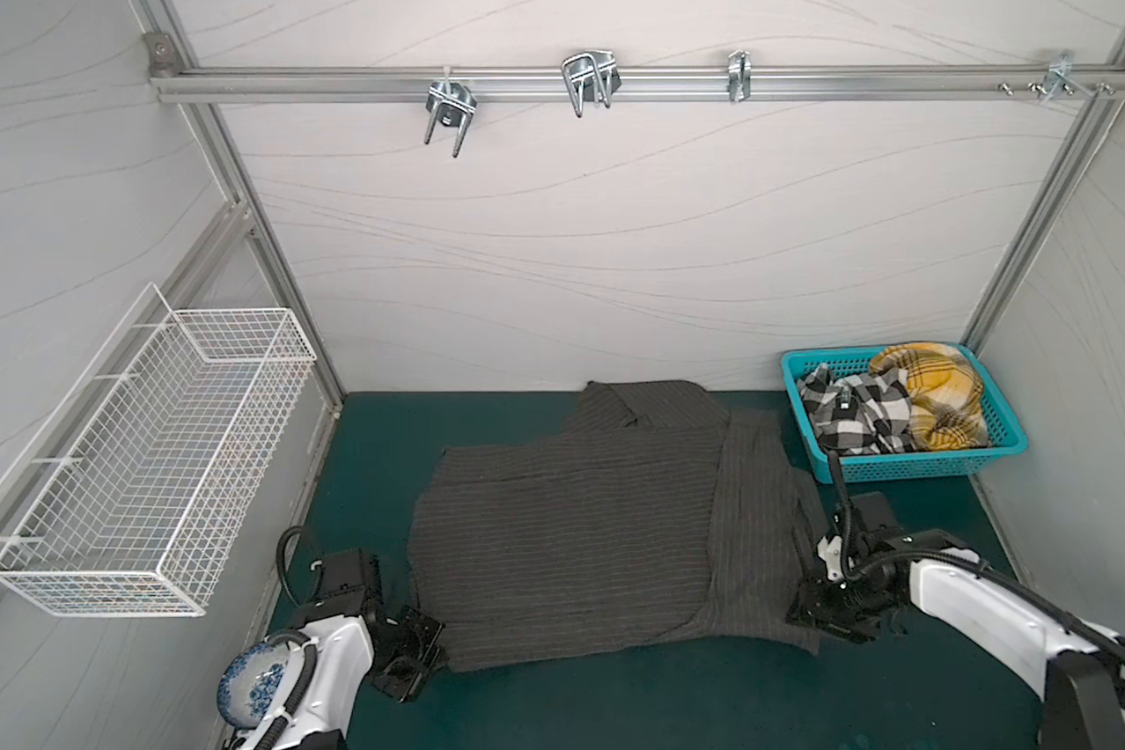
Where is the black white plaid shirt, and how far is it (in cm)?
(866, 415), 108.6 cm
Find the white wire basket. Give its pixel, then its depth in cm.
(136, 496), 69.7 cm
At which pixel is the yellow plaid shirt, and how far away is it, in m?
(948, 412), 1.088 m
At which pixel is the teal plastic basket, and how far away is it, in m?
(867, 413), 1.086 m
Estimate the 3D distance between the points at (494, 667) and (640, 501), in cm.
36.0
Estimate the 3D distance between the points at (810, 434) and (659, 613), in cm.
38.2
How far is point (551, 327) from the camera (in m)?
1.151
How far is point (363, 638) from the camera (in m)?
0.603
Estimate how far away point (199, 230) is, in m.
0.891
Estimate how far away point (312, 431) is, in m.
1.216
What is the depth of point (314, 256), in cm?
105.2
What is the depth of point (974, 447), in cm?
106.4
